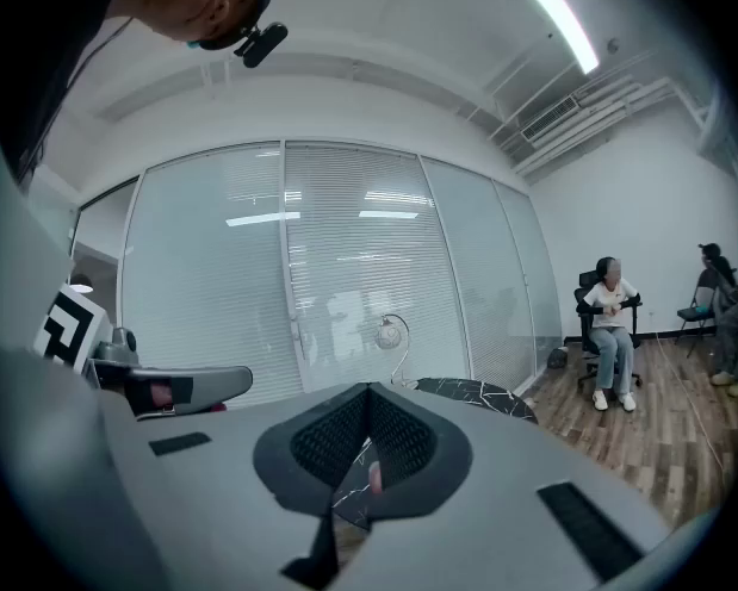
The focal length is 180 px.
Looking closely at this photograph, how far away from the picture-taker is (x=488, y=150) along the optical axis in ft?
5.703

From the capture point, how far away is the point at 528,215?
1.778 metres

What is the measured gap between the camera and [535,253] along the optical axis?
166.8 cm

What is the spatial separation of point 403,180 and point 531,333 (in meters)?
1.875

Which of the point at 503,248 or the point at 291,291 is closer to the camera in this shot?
the point at 291,291

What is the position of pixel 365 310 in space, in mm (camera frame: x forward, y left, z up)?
(986, 20, -82)

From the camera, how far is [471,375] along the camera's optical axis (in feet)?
3.667

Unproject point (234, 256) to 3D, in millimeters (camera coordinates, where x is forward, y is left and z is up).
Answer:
(814, 709, 204)

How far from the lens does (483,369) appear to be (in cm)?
117.0

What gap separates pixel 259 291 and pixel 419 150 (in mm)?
1684

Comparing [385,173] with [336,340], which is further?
[385,173]

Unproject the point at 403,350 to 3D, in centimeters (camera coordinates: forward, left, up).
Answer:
(101.3, -20.1, -32.4)

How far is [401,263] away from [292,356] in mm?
807

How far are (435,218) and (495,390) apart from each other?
3.802 ft

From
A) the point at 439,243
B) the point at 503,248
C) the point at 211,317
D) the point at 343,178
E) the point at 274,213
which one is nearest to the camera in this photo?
the point at 211,317

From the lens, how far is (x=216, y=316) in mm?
748

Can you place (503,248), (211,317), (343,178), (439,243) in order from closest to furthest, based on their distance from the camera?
1. (211,317)
2. (343,178)
3. (439,243)
4. (503,248)

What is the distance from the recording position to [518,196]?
69.83 inches

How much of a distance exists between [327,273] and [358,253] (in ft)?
0.710

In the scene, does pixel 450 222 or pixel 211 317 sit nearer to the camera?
pixel 211 317

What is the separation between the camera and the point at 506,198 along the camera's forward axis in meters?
1.645

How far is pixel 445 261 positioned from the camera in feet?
3.922

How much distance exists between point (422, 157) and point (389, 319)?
1.464 metres
